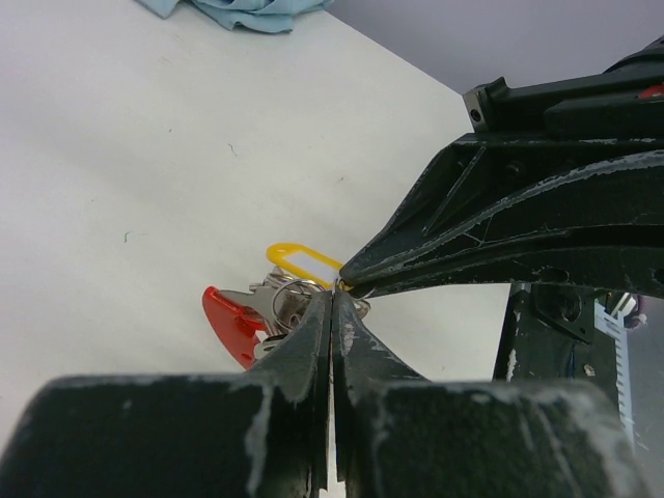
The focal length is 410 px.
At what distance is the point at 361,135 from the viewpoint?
472mm

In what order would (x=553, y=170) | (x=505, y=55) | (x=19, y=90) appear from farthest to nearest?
(x=505, y=55) > (x=19, y=90) > (x=553, y=170)

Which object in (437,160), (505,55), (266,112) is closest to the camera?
(437,160)

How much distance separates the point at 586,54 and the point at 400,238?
59.9 cm

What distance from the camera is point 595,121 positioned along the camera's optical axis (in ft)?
0.405

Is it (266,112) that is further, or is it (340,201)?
(266,112)

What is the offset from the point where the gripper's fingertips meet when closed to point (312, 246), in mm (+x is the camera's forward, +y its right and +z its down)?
(204, -20, -21)

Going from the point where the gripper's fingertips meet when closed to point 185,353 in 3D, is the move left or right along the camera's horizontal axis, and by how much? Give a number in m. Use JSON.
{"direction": "left", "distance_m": 0.098}

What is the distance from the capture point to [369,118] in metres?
0.498

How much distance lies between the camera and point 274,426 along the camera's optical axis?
3.9 centimetres

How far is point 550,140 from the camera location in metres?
0.137

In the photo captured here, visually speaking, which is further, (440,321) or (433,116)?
(433,116)

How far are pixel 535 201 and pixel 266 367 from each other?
100 mm

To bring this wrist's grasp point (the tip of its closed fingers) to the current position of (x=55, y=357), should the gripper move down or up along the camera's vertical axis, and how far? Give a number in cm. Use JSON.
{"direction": "down", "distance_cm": 4.6}

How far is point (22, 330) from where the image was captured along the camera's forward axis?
24.0 cm

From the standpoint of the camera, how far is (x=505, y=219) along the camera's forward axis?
0.137 m

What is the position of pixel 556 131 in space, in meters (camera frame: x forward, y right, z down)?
(0.136, 0.074, -0.040)

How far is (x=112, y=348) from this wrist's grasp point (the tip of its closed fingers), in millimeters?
178

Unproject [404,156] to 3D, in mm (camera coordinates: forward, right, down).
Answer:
(478, 78, -109)

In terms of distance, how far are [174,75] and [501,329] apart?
414 millimetres

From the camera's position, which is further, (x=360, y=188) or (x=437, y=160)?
(x=360, y=188)

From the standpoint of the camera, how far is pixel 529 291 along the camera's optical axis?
41.5 centimetres

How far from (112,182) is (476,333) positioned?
0.332 m

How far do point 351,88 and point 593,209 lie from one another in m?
0.450

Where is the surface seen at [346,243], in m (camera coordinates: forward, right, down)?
(0.369, 0.007, -0.004)

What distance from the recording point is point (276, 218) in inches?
14.05

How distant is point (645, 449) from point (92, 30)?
0.661 m
